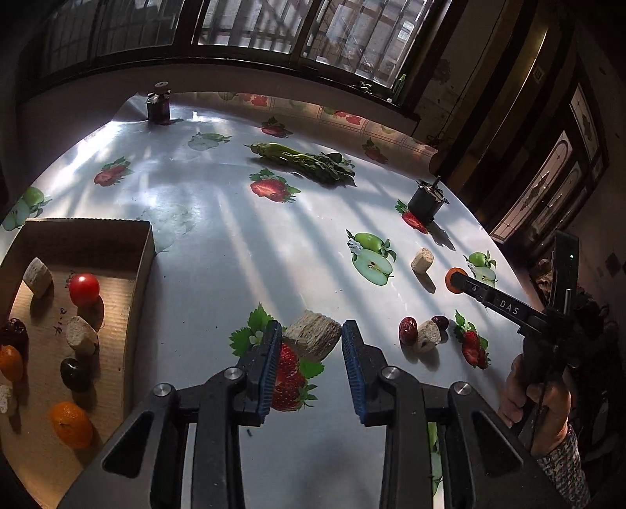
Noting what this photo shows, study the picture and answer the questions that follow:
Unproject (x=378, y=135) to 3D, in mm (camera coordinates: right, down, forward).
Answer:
(180, -349, 573)

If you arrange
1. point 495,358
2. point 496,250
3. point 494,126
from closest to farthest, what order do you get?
point 495,358 < point 496,250 < point 494,126

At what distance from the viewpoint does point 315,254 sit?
279 mm

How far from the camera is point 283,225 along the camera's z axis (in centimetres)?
29.3

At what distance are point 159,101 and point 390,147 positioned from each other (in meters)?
0.612

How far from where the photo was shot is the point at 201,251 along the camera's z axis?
0.755 ft

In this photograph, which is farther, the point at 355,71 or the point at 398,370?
the point at 355,71

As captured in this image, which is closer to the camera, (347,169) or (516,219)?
(347,169)

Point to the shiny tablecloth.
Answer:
[218,219]

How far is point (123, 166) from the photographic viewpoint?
27.7cm

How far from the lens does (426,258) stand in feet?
0.986

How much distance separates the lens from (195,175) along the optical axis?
0.309 metres

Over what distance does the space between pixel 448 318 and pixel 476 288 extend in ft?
0.281

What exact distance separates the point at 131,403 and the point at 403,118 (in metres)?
1.526

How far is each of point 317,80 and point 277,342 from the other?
1244 millimetres

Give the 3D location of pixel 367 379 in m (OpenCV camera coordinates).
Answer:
(0.019, 0.040, 0.075)

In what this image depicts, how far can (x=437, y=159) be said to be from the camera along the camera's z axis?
1.292m

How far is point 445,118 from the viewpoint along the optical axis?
1122 mm
